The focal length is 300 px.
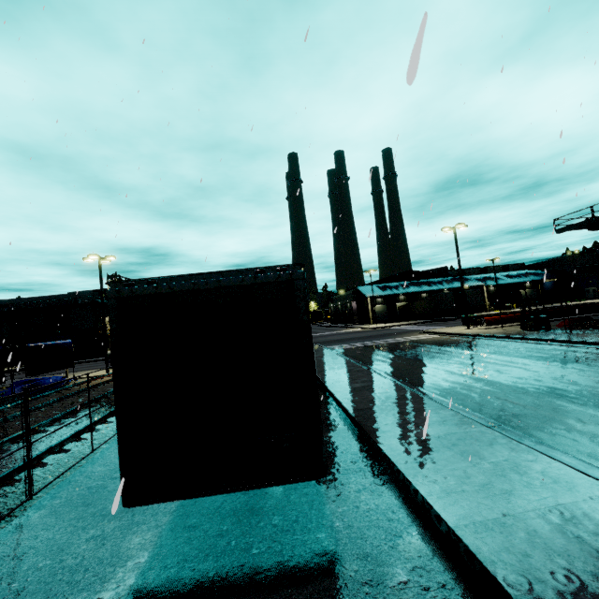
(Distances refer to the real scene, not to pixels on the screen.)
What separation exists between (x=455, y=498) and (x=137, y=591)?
4.50 metres

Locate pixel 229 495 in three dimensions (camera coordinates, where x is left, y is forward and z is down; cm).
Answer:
(137, 588, 385)

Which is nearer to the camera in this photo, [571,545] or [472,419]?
[571,545]

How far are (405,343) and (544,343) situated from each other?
9614 millimetres

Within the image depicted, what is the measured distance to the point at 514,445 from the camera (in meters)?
5.66

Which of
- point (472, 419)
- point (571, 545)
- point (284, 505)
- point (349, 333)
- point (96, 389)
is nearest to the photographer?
point (571, 545)

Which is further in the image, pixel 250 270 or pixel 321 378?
pixel 321 378

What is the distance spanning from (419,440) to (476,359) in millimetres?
11056

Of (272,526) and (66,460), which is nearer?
(272,526)

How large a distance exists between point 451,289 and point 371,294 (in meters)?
20.5

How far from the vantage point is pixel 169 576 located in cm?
410

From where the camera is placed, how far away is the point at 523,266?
76.8 metres

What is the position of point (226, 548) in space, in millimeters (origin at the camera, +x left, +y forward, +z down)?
(1086, 4484, 3735)

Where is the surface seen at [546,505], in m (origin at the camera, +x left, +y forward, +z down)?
(-3.29, 4.00, 2.75)

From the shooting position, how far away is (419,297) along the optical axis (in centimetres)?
6391

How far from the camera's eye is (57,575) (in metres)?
4.34

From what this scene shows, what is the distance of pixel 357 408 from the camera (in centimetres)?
884

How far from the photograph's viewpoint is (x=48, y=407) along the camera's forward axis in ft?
44.8

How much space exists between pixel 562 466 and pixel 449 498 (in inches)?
83.9

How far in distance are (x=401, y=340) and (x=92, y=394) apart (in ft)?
78.3

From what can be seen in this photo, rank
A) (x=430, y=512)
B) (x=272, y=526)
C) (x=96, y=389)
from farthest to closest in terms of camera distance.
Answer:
(x=96, y=389) > (x=272, y=526) > (x=430, y=512)

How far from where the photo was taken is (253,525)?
4938mm

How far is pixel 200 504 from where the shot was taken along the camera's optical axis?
18.7ft
